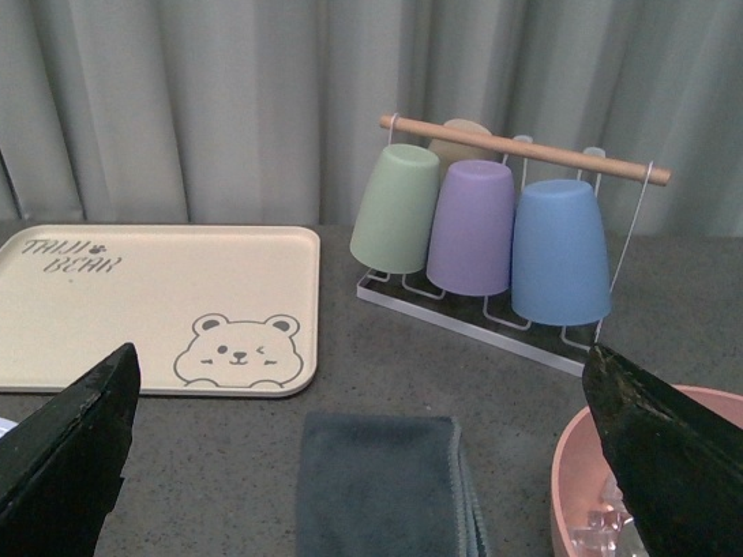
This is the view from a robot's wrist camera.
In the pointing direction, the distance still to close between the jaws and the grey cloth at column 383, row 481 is 164 mm.
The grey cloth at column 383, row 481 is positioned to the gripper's right.
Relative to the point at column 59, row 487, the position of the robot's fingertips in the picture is higher.
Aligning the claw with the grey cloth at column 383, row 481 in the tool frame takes 44 mm to the right and 266 mm down.
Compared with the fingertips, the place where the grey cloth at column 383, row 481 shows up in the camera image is lower.
